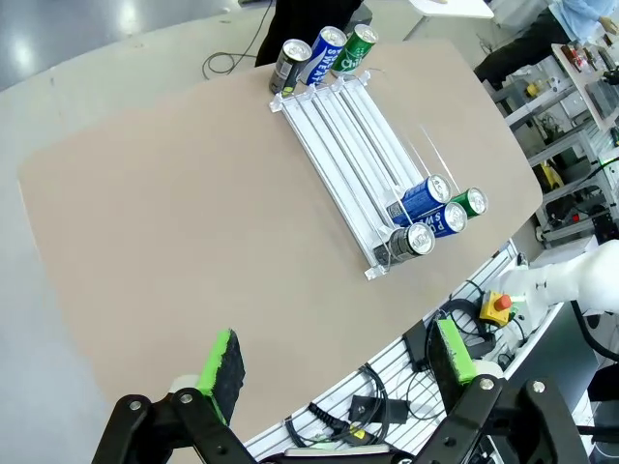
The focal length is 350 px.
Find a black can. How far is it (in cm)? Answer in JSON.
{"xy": [413, 241], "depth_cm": 52.7}
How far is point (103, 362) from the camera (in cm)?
44.3
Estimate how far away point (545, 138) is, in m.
2.415
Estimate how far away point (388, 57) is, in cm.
79.0
